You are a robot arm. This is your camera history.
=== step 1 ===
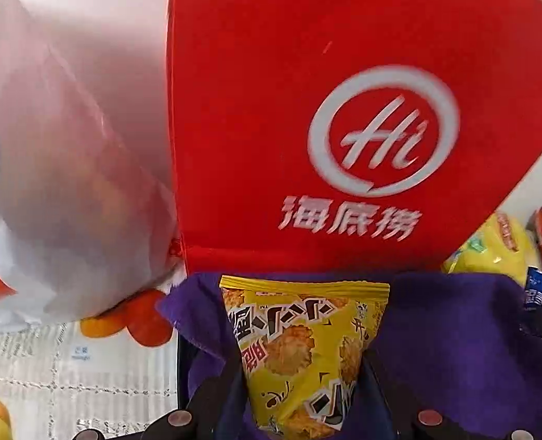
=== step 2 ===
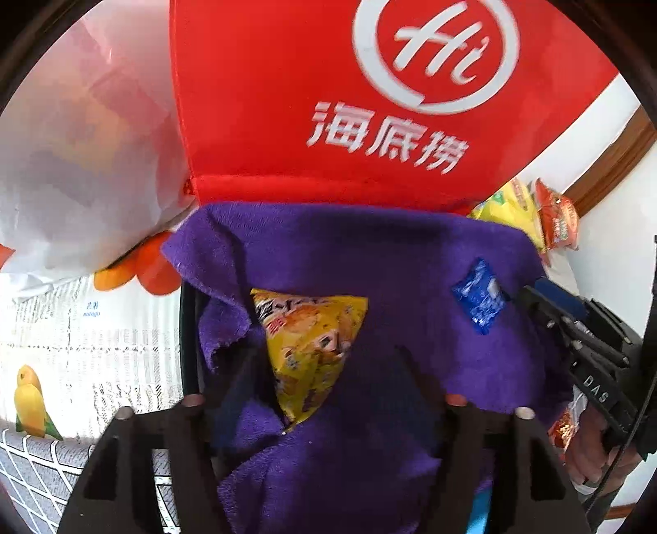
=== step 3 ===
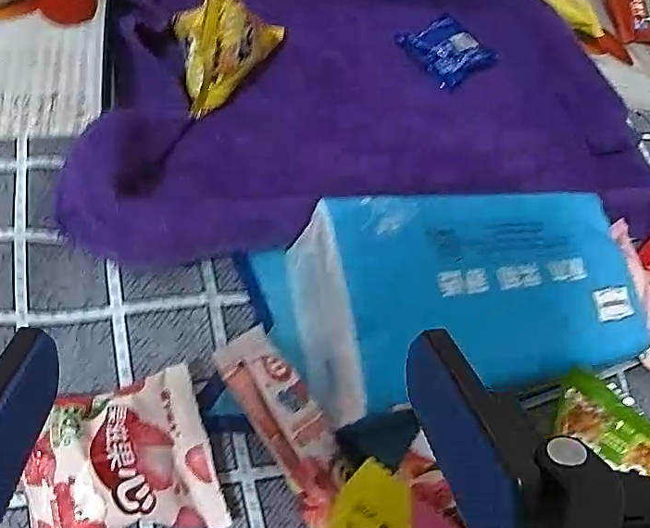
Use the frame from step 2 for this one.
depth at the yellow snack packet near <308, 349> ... 0.098 meters
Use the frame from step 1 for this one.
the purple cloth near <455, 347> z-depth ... 0.234 meters
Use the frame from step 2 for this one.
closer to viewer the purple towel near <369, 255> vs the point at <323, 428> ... The point at <323, 428>
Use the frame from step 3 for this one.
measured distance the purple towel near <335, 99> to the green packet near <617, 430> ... 0.234 meters
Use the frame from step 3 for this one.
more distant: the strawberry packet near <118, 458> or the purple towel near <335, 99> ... The purple towel
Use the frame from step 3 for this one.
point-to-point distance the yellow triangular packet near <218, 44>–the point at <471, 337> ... 0.186 meters
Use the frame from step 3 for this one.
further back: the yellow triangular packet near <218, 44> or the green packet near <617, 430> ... The yellow triangular packet
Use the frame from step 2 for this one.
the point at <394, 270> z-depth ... 0.182 meters
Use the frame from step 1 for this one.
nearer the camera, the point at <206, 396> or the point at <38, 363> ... The point at <206, 396>
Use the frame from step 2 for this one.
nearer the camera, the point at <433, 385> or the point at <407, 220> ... The point at <433, 385>
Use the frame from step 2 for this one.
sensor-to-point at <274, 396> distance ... 0.122 meters
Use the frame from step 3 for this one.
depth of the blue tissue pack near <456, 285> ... 0.216 meters
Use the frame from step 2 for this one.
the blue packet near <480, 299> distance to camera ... 0.182 meters
